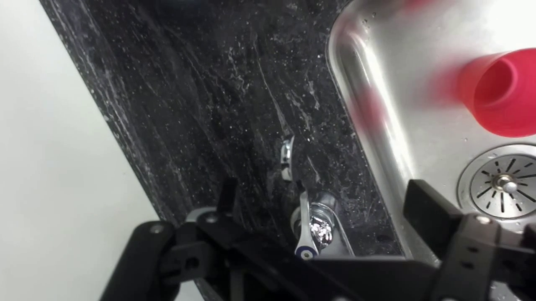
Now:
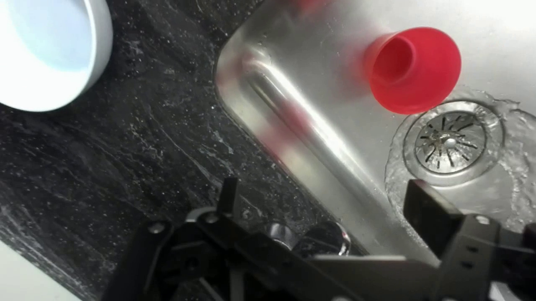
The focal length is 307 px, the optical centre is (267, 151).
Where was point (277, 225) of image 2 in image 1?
[329, 197]
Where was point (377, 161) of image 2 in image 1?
[429, 179]
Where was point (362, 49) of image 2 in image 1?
[462, 63]
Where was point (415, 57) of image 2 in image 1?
[514, 85]
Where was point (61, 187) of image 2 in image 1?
[152, 79]
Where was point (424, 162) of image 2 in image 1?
[476, 197]
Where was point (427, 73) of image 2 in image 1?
[523, 105]
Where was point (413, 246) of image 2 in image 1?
hidden
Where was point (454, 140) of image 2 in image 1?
[515, 186]
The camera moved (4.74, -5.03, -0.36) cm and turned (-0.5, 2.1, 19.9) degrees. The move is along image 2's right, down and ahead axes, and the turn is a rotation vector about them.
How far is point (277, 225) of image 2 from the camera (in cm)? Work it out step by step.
In image 1: (329, 197)
Lens distortion: small
Corrected for the turn = (329, 197) rotated by (0.5, -2.1, -19.9) degrees = (329, 172)
Parallax in y = 172 - 225 = -53 px
Pixels from centre = 172 - 151 = 21 px
Depth = (focal length · move down - pixels from centre · move ahead) / parallax = (307 · (-5.03) - 21 · (-0.36)) / (-53) = (-1544.21 - (-7.56)) / (-53) = -1536.65 / (-53) = 29.0 cm
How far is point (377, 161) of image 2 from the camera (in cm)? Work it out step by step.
In image 1: (429, 179)
Lens distortion: small
Corrected for the turn = (429, 179) rotated by (0.5, -2.1, -19.9) degrees = (414, 122)
Parallax in y = 122 - 161 = -39 px
Pixels from centre = 122 - 151 = -29 px
Depth = (focal length · move down - pixels from centre · move ahead) / parallax = (307 · (-5.03) - (-29) · (-0.36)) / (-39) = (-1544.21 - 10.44) / (-39) = -1554.65 / (-39) = 39.9 cm
